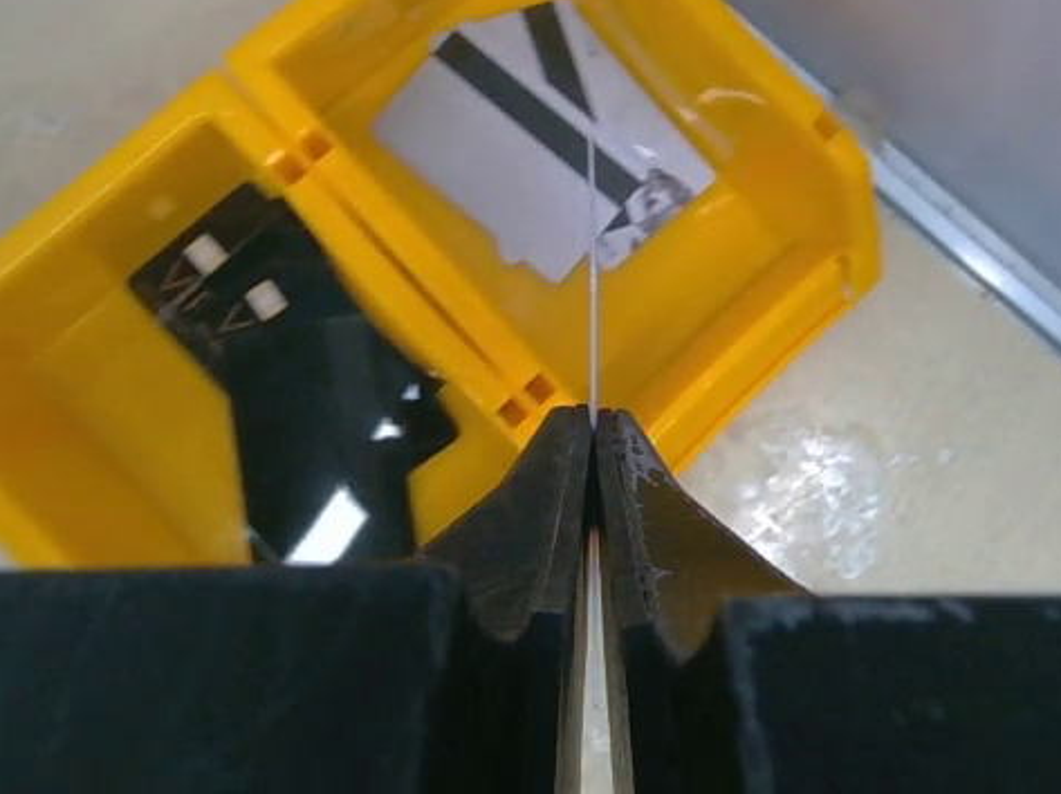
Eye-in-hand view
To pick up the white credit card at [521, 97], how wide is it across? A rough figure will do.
To grasp the white credit card at [521, 97], the gripper must open about 4 inches.

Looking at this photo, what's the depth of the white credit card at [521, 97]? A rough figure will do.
The depth of the white credit card at [521, 97] is 14 inches.

